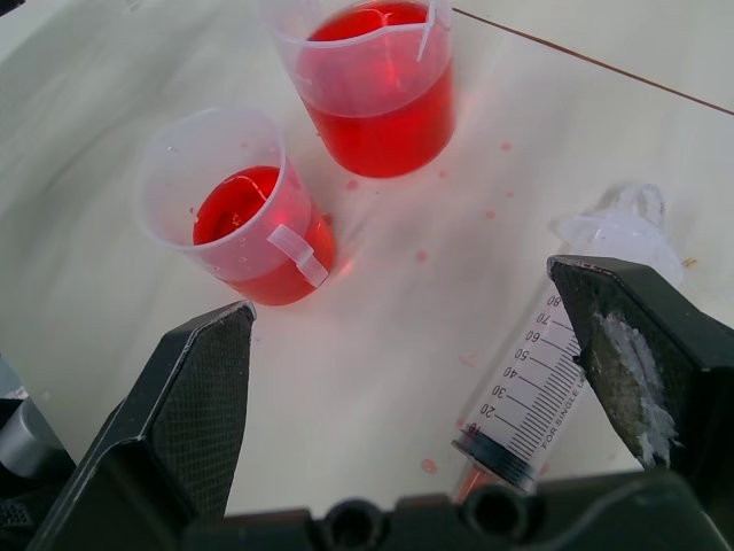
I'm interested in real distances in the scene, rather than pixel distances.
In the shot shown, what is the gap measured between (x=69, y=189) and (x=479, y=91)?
295mm

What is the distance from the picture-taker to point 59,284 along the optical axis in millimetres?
294

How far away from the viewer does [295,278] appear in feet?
0.769

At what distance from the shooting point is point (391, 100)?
0.223 meters

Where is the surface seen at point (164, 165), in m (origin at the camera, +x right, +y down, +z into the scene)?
(-0.098, -0.054, 0.224)

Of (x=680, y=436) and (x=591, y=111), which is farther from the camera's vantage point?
(x=591, y=111)

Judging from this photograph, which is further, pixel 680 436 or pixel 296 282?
pixel 296 282

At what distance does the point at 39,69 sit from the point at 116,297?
245 mm

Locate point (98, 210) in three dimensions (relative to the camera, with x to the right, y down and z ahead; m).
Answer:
(-0.184, -0.045, 0.314)

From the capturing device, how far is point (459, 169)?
0.267m

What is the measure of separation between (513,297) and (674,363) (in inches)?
6.80

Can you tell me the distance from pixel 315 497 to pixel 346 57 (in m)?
0.202

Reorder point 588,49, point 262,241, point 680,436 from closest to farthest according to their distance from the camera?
point 680,436
point 262,241
point 588,49

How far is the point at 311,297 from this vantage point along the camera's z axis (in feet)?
0.828

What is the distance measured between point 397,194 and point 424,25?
9.4 centimetres

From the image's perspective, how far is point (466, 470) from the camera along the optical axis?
0.204m

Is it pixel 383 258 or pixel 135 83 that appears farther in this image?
pixel 135 83

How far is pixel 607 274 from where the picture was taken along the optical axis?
77 mm

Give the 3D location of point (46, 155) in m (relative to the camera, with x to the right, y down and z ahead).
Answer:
(-0.241, -0.091, 0.342)

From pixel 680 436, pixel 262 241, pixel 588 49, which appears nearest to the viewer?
pixel 680 436

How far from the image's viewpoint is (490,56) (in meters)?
0.295

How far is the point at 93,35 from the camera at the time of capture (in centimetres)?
38.7

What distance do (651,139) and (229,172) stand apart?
9.24 inches
